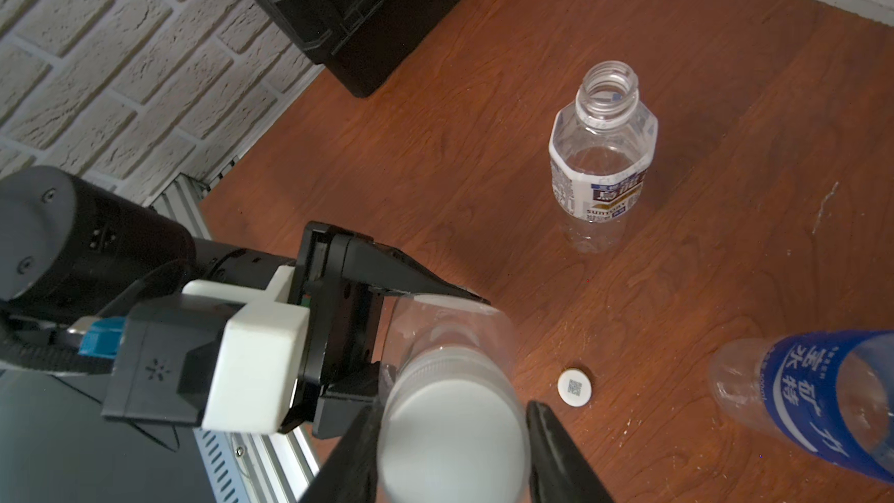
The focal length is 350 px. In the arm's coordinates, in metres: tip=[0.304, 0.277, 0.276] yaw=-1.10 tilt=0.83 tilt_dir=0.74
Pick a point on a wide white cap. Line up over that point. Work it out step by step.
Wide white cap: at (453, 455)
Going straight down, the gripper lands at: (459, 427)
Gap right in the picture ≈ 0.003 m
Gap up in the picture ≈ -0.003 m
Picture right, in the arm's axes = (cos(yaw), sin(yaw)) = (cos(-1.10), sin(-1.10)) = (0.454, -0.891)
Picture up, in the arm's axes = (-sin(yaw), cos(yaw)) = (0.891, 0.454)
Move = gap right × picture right + gap up × picture up = 0.003 × (0.454, -0.891) + (-0.003) × (0.891, 0.454) = (-0.001, -0.004) m
New position = tip + move = (0.304, 0.277) + (-0.001, -0.004) = (0.303, 0.273) m
Distance to move = √((-0.001)² + (-0.004)²) = 0.004 m
Lined up to begin with (within 0.02 m)? 0.004 < 0.02, so yes
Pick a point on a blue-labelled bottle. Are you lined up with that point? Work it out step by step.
Blue-labelled bottle: at (855, 407)
Going straight down, the gripper lands at: (459, 427)
Gap right in the picture ≈ 0.147 m
Gap up in the picture ≈ 0.000 m
Picture right, in the arm's axes = (cos(yaw), sin(yaw)) = (cos(-1.10), sin(-1.10)) = (0.454, -0.891)
Picture up, in the arm's axes = (-sin(yaw), cos(yaw)) = (0.891, 0.454)
Move = gap right × picture right + gap up × picture up = 0.147 × (0.454, -0.891) + 0.000 × (0.891, 0.454) = (0.067, -0.131) m
New position = tip + move = (0.304, 0.277) + (0.067, -0.131) = (0.371, 0.146) m
Distance to move = √(0.067² + (-0.131)²) = 0.147 m
Lined up (within 0.02 m)? 0.147 ≥ 0.02, so no
